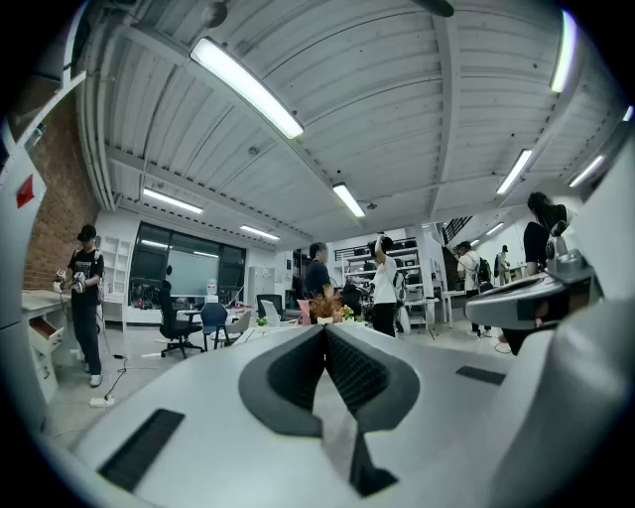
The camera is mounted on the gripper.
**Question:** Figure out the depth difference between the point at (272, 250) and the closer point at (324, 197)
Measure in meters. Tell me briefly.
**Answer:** The point at (272, 250) is farther by 2.17 m.

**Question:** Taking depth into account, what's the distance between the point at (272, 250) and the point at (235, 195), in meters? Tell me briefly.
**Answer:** About 2.70 m.

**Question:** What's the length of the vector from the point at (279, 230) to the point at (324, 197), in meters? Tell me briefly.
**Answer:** The distance is about 1.95 m.

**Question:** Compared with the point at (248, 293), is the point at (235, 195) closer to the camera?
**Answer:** yes

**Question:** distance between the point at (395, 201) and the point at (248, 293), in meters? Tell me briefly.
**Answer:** About 4.89 m.

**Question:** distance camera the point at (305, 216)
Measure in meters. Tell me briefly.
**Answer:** Looks like 3.69 m.

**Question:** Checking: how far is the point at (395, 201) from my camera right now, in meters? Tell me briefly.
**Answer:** Close to 3.08 m.

